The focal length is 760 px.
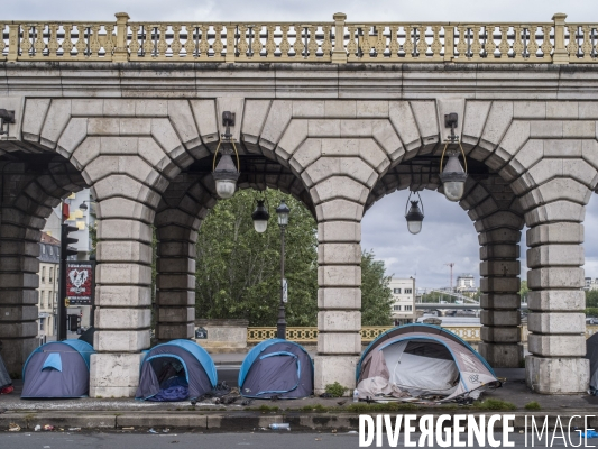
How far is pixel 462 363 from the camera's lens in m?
15.2

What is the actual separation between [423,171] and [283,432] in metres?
10.0

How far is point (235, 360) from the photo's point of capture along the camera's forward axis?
1013 inches

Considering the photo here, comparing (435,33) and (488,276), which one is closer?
(435,33)

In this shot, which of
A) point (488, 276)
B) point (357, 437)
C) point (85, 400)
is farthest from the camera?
point (488, 276)

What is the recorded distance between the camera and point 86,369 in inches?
626

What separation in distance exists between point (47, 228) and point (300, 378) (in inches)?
2288

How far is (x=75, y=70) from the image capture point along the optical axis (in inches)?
620

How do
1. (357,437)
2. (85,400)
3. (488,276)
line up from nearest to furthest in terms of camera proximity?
1. (357,437)
2. (85,400)
3. (488,276)

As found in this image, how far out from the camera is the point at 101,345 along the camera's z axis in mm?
15529

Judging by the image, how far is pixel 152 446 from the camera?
1179 cm

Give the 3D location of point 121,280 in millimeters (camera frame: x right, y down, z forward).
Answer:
(-3640, 1141, 15600)

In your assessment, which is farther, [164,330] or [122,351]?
[164,330]

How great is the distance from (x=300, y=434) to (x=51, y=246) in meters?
56.5

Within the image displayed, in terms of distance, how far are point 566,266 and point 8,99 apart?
39.6 ft

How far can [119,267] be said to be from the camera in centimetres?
1564

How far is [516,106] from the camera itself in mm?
15647

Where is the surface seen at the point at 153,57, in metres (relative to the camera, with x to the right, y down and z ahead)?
(-3.03, -3.47, 15.78)

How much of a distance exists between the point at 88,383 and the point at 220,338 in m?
14.1

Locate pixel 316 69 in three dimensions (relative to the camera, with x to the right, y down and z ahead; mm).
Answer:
(370, -3201, 15566)

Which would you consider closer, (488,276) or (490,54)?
(490,54)

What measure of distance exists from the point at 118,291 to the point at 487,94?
8.65 metres

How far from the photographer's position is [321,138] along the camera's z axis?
15.7 meters
